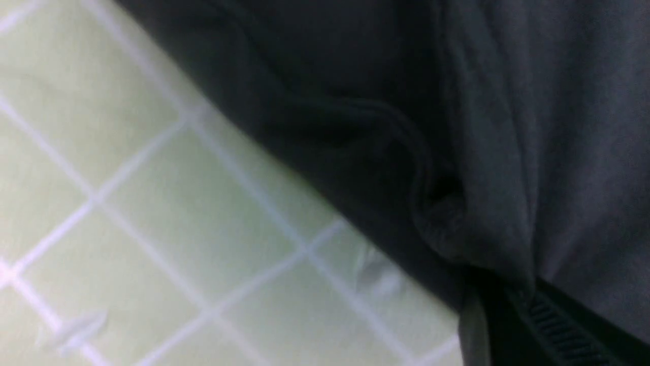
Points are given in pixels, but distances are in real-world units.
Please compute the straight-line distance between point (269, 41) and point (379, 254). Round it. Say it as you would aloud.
Seven centimetres
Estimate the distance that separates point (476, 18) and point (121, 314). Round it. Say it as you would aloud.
Thirteen centimetres
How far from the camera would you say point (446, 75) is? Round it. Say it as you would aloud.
Twelve centimetres
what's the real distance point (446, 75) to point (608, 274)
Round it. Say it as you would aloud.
Seven centimetres
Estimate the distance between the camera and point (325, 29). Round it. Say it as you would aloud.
Twelve centimetres
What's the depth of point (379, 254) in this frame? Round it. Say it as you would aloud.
Thirteen centimetres
